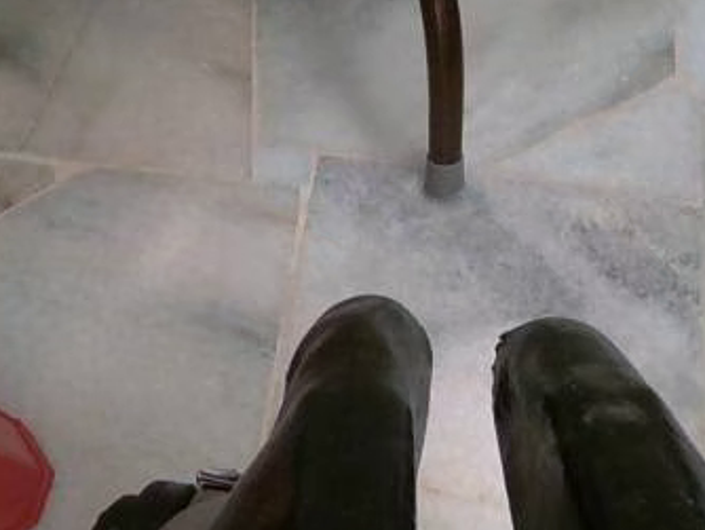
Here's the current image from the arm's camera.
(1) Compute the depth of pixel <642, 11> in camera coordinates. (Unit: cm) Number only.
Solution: 66.9
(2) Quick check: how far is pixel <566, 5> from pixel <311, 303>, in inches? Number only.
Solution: 12.4
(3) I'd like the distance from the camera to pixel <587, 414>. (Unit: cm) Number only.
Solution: 6.8
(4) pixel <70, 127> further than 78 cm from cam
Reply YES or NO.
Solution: NO
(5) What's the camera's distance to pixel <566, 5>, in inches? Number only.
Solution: 26.3
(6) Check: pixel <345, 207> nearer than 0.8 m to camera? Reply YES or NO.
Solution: YES
